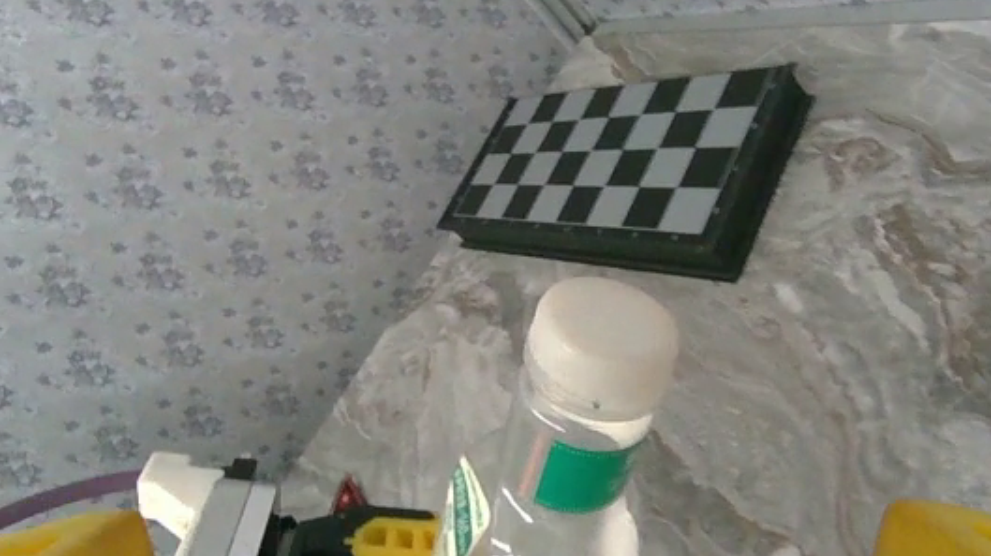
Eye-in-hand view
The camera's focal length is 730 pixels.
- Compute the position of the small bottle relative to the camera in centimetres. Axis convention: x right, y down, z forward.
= (0.8, 8.5, 21.8)
